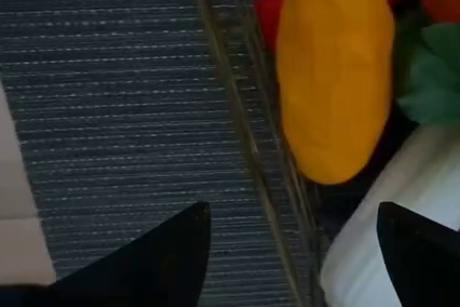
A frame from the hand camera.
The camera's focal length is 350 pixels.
### how much to move the arm left or right and up or down so it lines up with the white-green leek at [363, 268]
1.4 inches to the right; 2.0 inches down

### lateral/vertical alignment correction for the yellow pepper at [334, 69]
0.7 inches to the right; 1.6 inches up

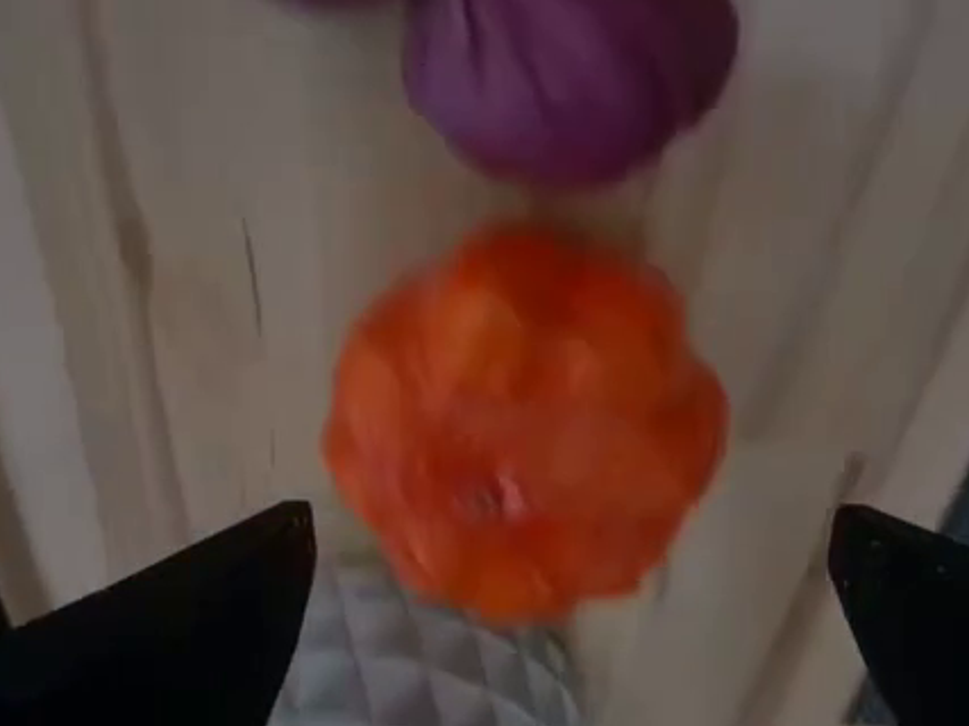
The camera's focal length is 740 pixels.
### how much to move the arm left or right and up or down so it lines up with the small round orange fruit at [523, 420]
0.4 inches to the left; 0.5 inches up

